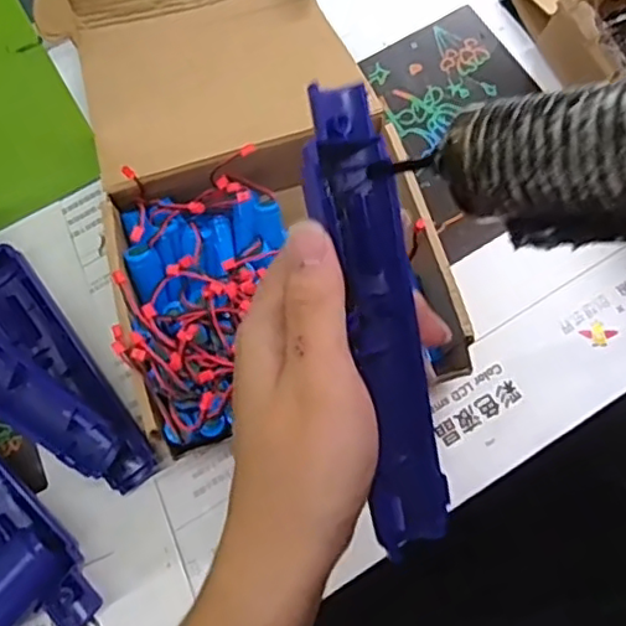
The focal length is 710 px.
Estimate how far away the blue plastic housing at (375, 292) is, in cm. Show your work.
Opposite edges: (330, 88), (414, 544)
True span ≈ 17.2 cm
Apparent span = √((414 - 330)² + (544 - 88)²) = 464 px
Distance = focal length · true span / apparent span = 710 · 17.2 / 464 = 26.3 cm
